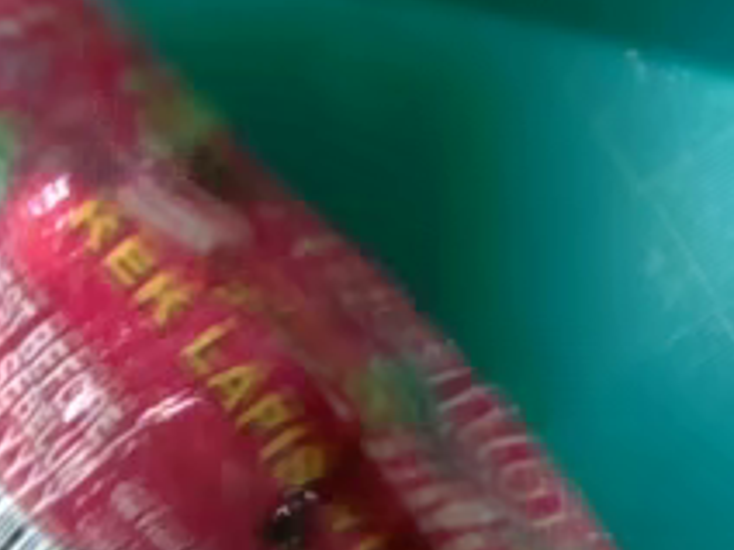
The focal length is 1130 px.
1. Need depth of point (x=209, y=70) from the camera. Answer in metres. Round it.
0.10
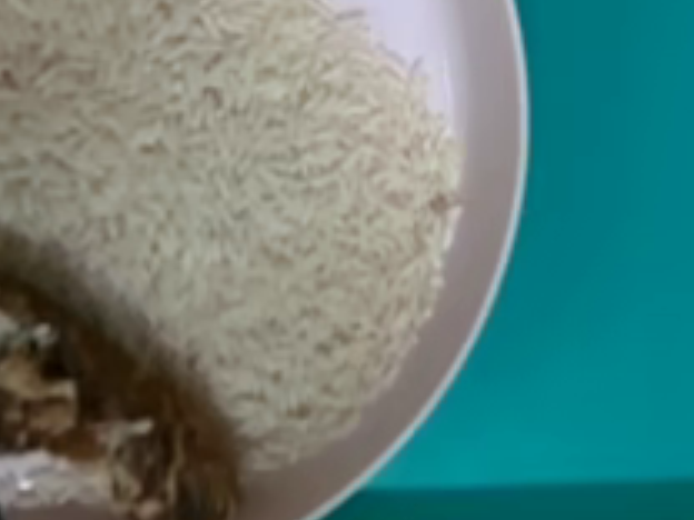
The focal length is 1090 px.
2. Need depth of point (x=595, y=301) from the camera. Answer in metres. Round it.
0.23
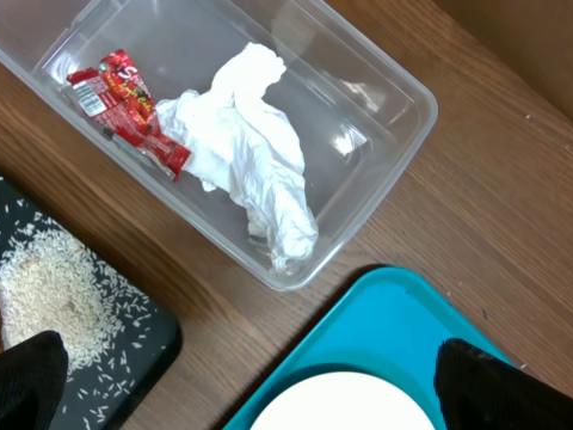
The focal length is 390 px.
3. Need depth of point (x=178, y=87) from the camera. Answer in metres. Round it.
0.37
